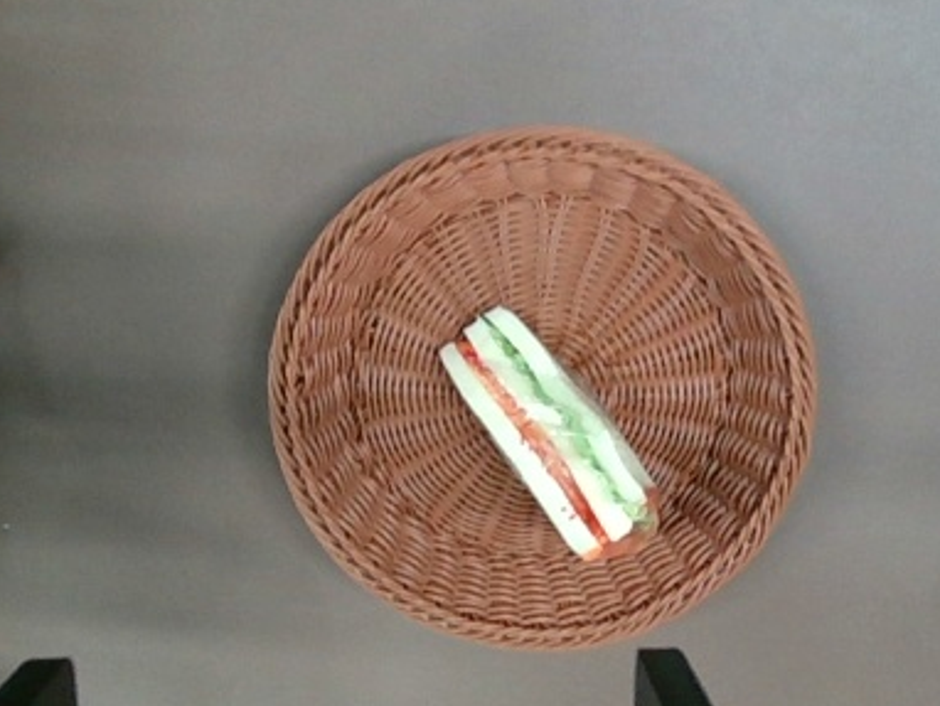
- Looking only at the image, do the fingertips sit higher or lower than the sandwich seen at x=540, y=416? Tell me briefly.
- The fingertips are lower in the image.
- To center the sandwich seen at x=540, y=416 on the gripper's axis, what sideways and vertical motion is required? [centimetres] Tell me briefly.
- It's 4 centimetres right and 4 centimetres down.
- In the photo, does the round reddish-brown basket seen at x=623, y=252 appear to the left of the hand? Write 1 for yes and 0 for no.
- 0
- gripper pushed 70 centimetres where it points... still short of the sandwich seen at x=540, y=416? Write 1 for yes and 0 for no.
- 0
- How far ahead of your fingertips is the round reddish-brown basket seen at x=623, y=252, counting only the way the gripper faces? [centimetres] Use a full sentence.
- For the fingertips to be even with the round reddish-brown basket seen at x=623, y=252, the arm must advance 38 centimetres.
